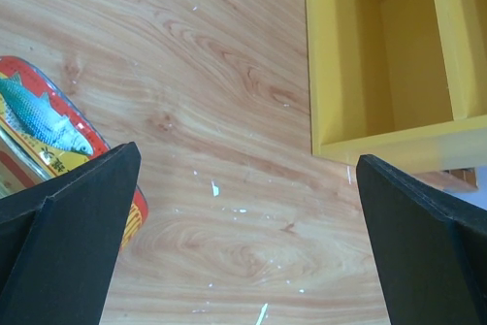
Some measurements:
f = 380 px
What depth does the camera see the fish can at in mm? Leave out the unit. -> 199
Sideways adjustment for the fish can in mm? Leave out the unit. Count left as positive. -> 129
